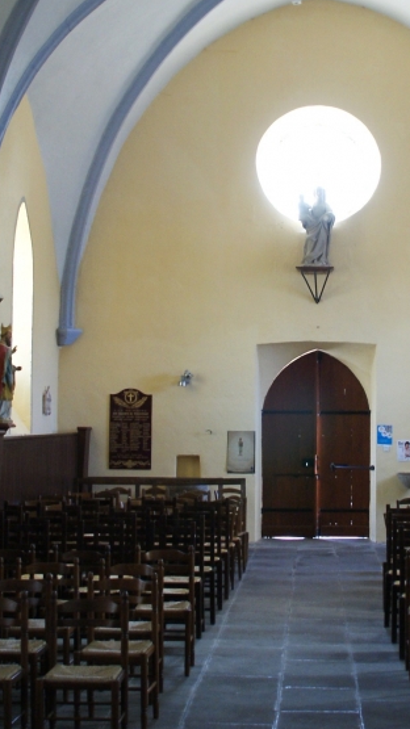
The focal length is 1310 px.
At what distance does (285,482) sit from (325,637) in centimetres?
1081

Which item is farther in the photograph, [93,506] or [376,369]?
[376,369]

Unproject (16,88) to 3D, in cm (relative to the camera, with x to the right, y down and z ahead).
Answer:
(-249, -365, 1728)

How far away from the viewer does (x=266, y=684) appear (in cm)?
1002

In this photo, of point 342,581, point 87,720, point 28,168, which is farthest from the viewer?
point 28,168

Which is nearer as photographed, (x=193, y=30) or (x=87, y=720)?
(x=87, y=720)

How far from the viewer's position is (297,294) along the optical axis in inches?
867

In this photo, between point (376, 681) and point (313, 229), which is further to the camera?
point (313, 229)

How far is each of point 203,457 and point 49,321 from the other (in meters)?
3.47

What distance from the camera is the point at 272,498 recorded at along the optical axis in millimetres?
23025

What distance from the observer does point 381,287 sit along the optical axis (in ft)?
71.9

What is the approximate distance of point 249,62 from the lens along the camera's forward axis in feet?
72.8

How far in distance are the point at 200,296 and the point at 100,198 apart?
2.40m

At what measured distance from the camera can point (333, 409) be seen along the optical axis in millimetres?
22924

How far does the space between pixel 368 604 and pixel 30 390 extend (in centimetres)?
793

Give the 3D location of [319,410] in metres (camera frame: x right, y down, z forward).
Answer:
(2.02, 0.80, 22.94)

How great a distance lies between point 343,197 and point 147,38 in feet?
14.3

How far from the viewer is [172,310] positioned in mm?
22320

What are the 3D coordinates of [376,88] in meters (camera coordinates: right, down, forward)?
(2.93, -4.72, 21.96)

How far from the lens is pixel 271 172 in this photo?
73.5 feet

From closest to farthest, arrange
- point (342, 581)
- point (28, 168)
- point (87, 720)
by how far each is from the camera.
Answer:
point (87, 720)
point (342, 581)
point (28, 168)

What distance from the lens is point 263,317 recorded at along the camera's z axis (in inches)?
871

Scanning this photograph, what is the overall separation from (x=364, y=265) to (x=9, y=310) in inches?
242
